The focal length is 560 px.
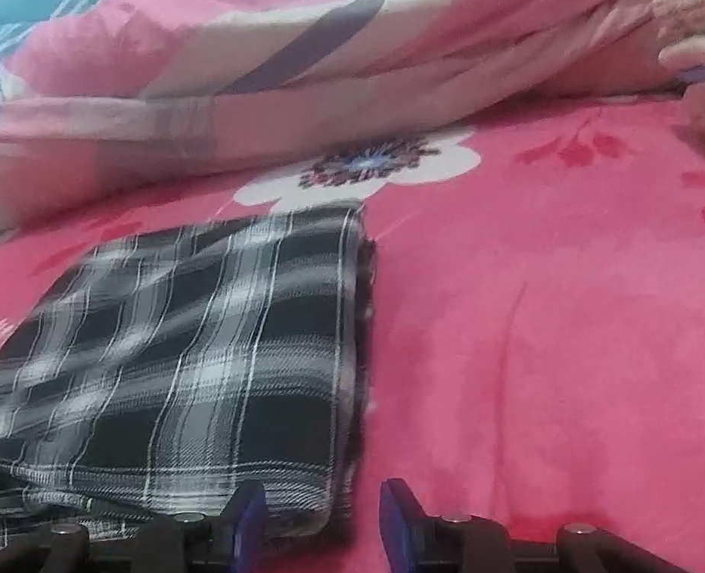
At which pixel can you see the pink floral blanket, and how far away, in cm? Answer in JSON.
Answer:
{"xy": [594, 354], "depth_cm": 23.3}

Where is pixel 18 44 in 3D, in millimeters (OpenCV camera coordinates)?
(-449, -351, 630)

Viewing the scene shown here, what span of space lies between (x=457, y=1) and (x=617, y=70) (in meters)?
0.246

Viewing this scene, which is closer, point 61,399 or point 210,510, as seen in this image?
point 210,510

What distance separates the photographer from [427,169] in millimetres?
526

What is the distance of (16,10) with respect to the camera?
71.9cm

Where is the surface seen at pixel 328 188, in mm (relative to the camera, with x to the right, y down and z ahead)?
(-22, -93, 533)

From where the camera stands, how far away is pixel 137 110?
0.567 meters

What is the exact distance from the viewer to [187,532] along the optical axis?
8.9cm

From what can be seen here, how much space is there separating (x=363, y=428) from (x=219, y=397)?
0.061 metres

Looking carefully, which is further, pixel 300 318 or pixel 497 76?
pixel 497 76

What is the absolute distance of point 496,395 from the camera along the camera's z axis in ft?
0.733

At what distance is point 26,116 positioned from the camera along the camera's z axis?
0.596 metres

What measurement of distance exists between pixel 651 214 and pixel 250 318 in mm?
297

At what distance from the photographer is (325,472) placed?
17.0 centimetres

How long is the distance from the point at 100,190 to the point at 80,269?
34.4 cm

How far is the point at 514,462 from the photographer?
0.192 m

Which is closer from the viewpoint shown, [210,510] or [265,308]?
[210,510]
